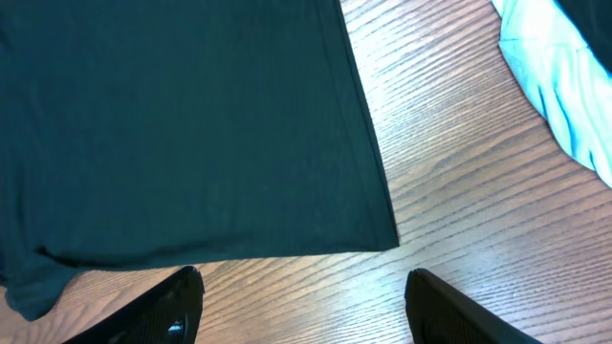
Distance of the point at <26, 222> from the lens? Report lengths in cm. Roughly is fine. around 43 centimeters
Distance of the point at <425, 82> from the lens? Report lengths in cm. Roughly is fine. around 26 centimeters
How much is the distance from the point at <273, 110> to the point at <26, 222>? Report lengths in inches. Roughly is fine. around 16 inches
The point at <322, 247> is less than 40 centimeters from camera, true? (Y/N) Y
